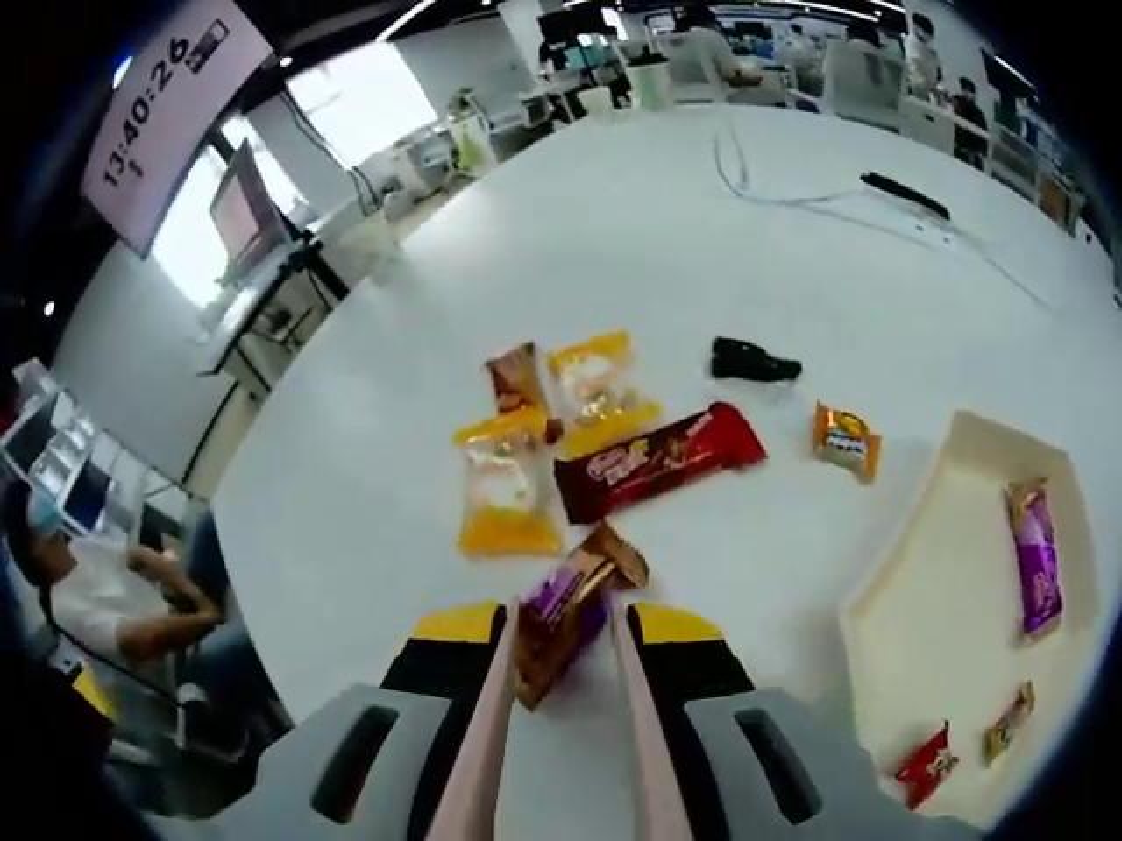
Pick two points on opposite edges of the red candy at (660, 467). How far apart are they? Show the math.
Physical size ≈ 2.7 cm
Opposite edges: (648, 433), (668, 489)
Size in pixels = √((668 - 648)² + (489 - 433)²) = 59 px
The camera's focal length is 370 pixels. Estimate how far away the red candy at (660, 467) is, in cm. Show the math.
Depth = focal length · physical size / size in pixels = 370 · 2.7 / 59 = 16.9 cm
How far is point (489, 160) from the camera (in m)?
2.78
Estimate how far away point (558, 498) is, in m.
0.17
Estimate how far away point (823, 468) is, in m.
0.14
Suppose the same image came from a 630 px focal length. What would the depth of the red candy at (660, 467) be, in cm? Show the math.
Depth = focal length · physical size / size in pixels = 630 · 2.7 / 59 = 28.8 cm
